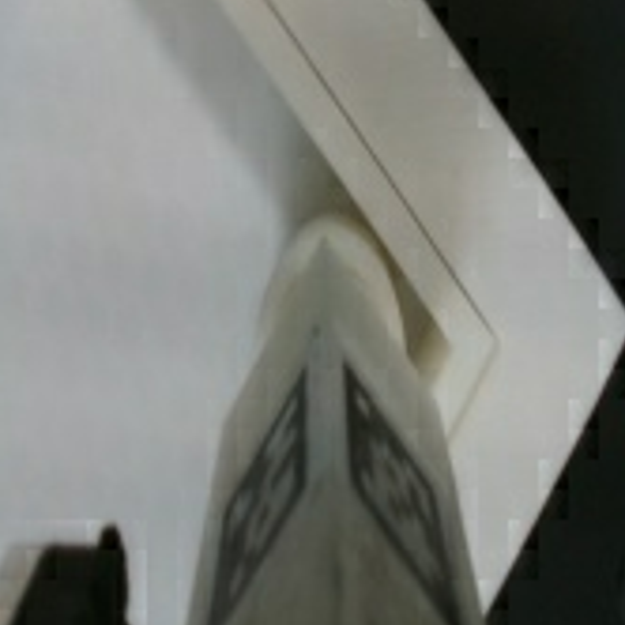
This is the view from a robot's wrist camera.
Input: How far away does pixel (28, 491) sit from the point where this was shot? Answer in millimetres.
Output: 163 millimetres
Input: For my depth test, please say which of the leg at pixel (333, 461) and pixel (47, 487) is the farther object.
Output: pixel (47, 487)
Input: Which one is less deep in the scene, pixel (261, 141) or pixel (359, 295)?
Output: pixel (359, 295)
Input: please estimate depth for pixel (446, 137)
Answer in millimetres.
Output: 123 millimetres
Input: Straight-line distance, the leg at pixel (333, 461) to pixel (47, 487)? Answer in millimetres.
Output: 119 millimetres
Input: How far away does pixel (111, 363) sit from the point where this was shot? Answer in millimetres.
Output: 158 millimetres
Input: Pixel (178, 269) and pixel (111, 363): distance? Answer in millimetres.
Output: 23 millimetres
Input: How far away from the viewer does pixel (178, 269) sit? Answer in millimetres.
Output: 155 millimetres
